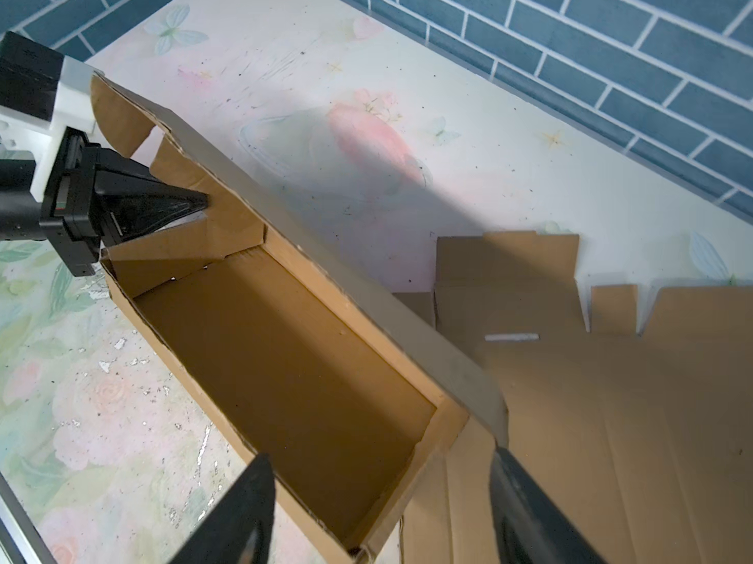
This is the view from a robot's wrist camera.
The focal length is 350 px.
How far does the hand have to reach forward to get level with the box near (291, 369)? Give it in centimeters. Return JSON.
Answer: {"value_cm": 19}
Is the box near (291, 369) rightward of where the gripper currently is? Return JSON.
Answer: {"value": false}
